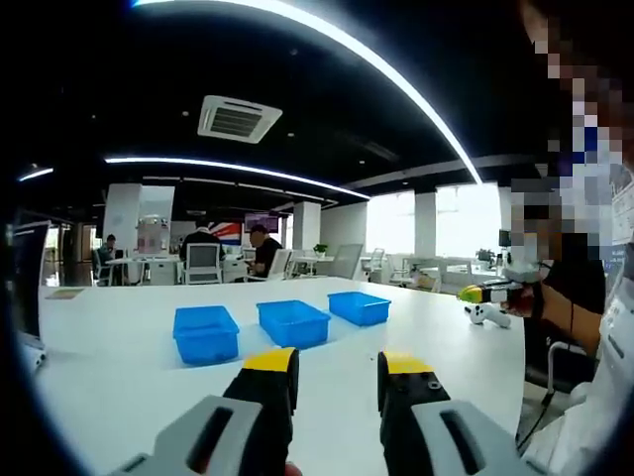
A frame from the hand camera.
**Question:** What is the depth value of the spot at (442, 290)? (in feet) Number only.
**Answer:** 6.7

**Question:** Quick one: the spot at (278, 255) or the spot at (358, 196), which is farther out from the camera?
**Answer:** spot at (358, 196)

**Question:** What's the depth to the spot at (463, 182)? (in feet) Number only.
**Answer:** 11.8

